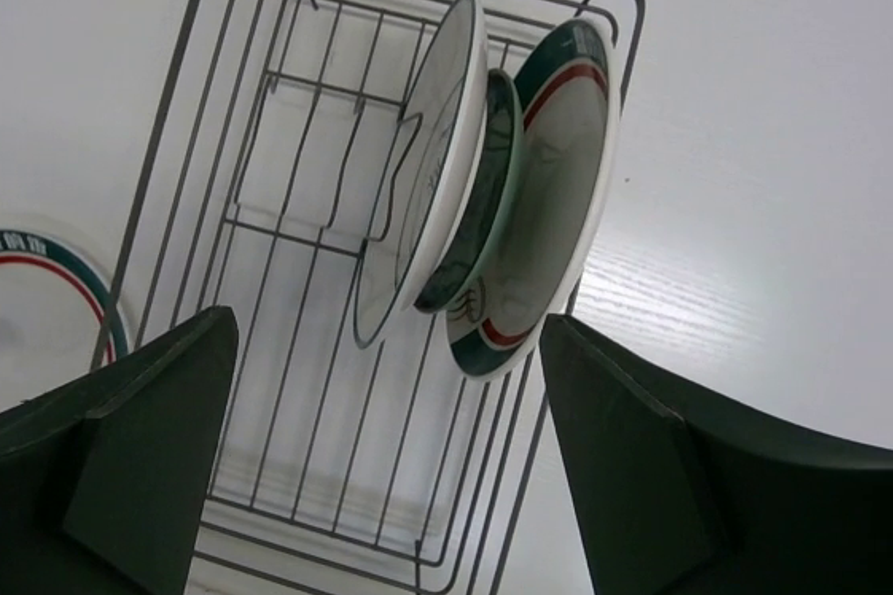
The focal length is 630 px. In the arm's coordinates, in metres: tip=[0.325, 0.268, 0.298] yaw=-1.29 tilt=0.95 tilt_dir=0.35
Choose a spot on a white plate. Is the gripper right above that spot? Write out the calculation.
White plate: pixel (444, 178)
Going straight down, the gripper lands at: (422, 308)
Error right in the image ≈ 0.014 m
Error up in the image ≈ 0.055 m
Image right, in the arm's axes = (cos(yaw), sin(yaw)) = (cos(-1.29), sin(-1.29)) = (0.277, -0.961)
Image up, in the arm's axes = (-sin(yaw), cos(yaw)) = (0.961, 0.277)
Move = error right × image right + error up × image up = 0.014 × (0.277, -0.961) + 0.055 × (0.961, 0.277) = (0.057, 0.002) m
New position = tip + move = (0.325, 0.268) + (0.057, 0.002) = (0.382, 0.270) m
Length of the move = √(0.057² + 0.002²) = 0.057 m
Lined up (within 0.02 m)? 0.057 ≥ 0.02, so no
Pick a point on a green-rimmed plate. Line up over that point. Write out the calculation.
Green-rimmed plate: pixel (495, 186)
Going straight down, the gripper lands at: (422, 308)
Error right in the image ≈ 0.040 m
Error up in the image ≈ 0.061 m
Image right, in the arm's axes = (cos(yaw), sin(yaw)) = (cos(-1.29), sin(-1.29)) = (0.277, -0.961)
Image up, in the arm's axes = (-sin(yaw), cos(yaw)) = (0.961, 0.277)
Move = error right × image right + error up × image up = 0.040 × (0.277, -0.961) + 0.061 × (0.961, 0.277) = (0.070, -0.022) m
New position = tip + move = (0.325, 0.268) + (0.070, -0.022) = (0.395, 0.246) m
Length of the move = √(0.070² + (-0.022)²) = 0.073 m
Lined up already (within 0.02 m)? 0.073 ≥ 0.02, so no
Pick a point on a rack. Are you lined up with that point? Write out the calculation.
Rack: pixel (371, 470)
Going straight down, the gripper lands at: (422, 308)
Error right in the image ≈ -0.043 m
Error up in the image ≈ -0.116 m
Image right, in the arm's axes = (cos(yaw), sin(yaw)) = (cos(-1.29), sin(-1.29)) = (0.277, -0.961)
Image up, in the arm's axes = (-sin(yaw), cos(yaw)) = (0.961, 0.277)
Move = error right × image right + error up × image up = -0.043 × (0.277, -0.961) + (-0.116) × (0.961, 0.277) = (-0.123, 0.009) m
New position = tip + move = (0.325, 0.268) + (-0.123, 0.009) = (0.202, 0.277) m
Length of the move = √((-0.123)² + 0.009²) = 0.123 m
Lined up (within 0.02 m)? 0.123 ≥ 0.02, so no
